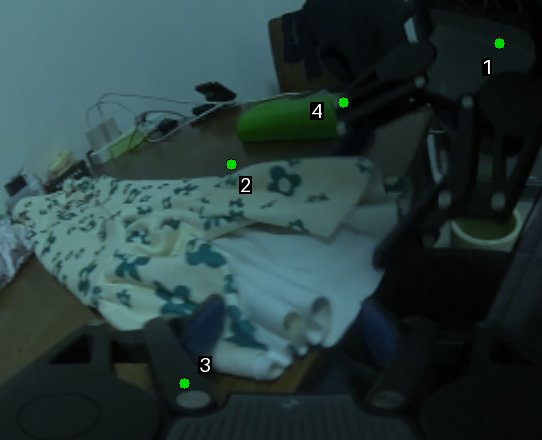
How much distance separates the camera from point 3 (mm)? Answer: 65
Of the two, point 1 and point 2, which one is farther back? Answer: point 2
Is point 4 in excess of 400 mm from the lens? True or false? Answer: False
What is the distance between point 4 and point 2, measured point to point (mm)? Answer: 171
